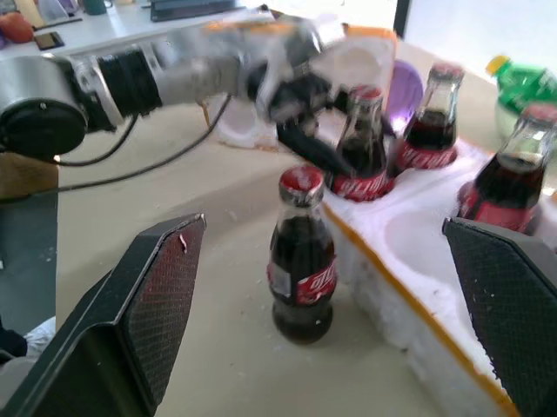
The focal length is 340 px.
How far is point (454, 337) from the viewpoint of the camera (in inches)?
8.39

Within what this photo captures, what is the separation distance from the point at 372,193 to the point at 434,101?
0.099 metres

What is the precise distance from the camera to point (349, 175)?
29.8 cm

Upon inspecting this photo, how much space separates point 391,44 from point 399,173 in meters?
0.166

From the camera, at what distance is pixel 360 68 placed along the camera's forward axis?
0.418m

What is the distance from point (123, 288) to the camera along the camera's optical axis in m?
0.062

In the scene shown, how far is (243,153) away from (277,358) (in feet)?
1.087

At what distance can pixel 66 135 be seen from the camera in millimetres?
277

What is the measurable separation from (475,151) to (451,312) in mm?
190

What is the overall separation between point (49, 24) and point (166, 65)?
4.135 feet

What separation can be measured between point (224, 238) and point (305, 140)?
0.178 metres

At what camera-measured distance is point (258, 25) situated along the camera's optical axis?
32.0cm

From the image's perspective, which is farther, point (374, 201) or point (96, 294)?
point (374, 201)

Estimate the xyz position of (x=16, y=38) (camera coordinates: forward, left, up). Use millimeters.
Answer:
(1080, 820, 541)

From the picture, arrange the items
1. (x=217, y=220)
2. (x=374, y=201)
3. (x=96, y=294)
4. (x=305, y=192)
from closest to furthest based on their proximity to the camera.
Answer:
(x=96, y=294)
(x=305, y=192)
(x=374, y=201)
(x=217, y=220)

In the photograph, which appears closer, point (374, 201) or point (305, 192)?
point (305, 192)

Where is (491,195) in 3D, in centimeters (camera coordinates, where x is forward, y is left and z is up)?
(26.2, -16.7, 1.0)

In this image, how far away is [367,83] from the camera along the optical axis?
42.8cm

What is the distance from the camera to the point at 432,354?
0.237 metres

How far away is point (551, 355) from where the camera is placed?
60 millimetres

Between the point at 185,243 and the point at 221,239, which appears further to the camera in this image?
the point at 221,239

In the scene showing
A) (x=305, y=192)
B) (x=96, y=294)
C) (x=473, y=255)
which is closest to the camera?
(x=96, y=294)

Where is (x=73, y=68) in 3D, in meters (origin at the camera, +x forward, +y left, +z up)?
(0.284, 0.168, 0.117)
